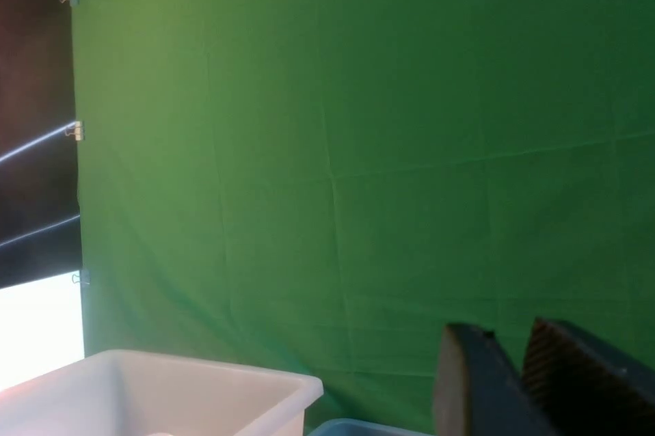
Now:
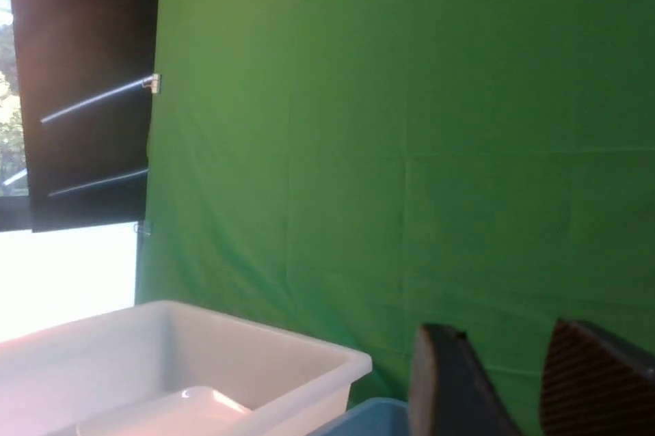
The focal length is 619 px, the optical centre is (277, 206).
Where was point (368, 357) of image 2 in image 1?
[319, 381]
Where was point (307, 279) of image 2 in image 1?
[251, 310]
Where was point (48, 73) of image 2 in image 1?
out of view
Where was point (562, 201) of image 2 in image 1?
[480, 208]
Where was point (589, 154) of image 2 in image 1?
[499, 160]
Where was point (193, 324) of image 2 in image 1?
[142, 369]
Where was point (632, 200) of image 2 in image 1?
[544, 200]
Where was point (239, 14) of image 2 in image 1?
[154, 54]
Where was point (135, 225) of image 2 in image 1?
[74, 275]
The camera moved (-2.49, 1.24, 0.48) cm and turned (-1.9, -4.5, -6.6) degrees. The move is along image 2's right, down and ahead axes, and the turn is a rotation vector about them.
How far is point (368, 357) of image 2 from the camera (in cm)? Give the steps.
Match in image 1: (319, 381)
Lens distortion: small
Without the rotation = (319, 381) rotated by (1.9, 4.5, 6.6) degrees = (348, 367)
Shift in x = 348 - 368 = -20 px
Pixels from centre = 348 - 277 = 71 px
Depth = (focal length * move right - pixels from centre * move ahead) / shift = (619 * (-2.49) - 71 * 0.48) / (-20) = (-1541.31 - 34.08) / (-20) = -1575.39 / (-20) = 78.8 cm
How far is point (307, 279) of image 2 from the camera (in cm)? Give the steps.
Match in image 1: (251, 310)
Lens distortion: small
Without the rotation = (251, 310) rotated by (1.9, 4.5, 6.6) degrees = (289, 288)
Shift in x = 289 - 307 = -18 px
Pixels from centre = 289 - 277 = 12 px
Depth = (focal length * move right - pixels from centre * move ahead) / shift = (619 * (-2.49) - 12 * 0.48) / (-18) = (-1541.31 - 5.76) / (-18) = -1547.07 / (-18) = 85.9 cm
